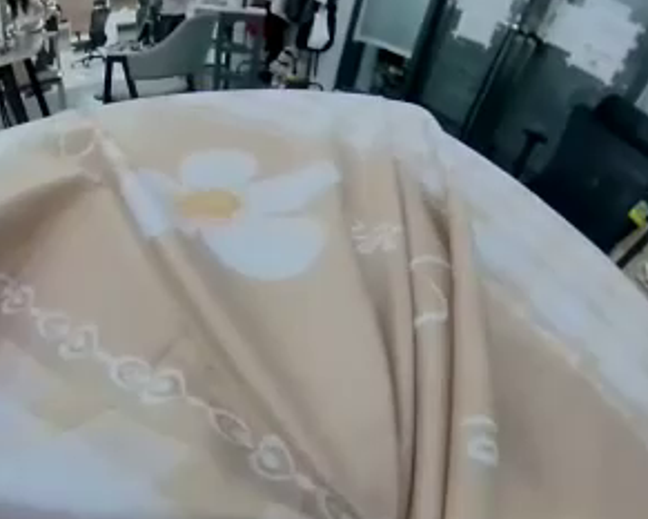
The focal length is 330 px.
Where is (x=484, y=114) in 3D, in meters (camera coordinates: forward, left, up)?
(2.559, -1.215, 1.184)

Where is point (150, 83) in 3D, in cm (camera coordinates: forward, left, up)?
(151.1, 79.1, 87.2)

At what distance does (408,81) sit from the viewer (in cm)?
298.3

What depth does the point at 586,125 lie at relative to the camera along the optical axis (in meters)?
1.397

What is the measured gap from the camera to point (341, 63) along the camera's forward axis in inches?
139.59

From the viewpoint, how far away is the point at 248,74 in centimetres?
340.8

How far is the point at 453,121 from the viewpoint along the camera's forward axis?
2.801 metres

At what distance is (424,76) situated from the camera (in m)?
2.941

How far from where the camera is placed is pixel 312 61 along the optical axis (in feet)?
11.068

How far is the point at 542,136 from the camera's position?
1211mm

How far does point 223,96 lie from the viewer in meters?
0.420
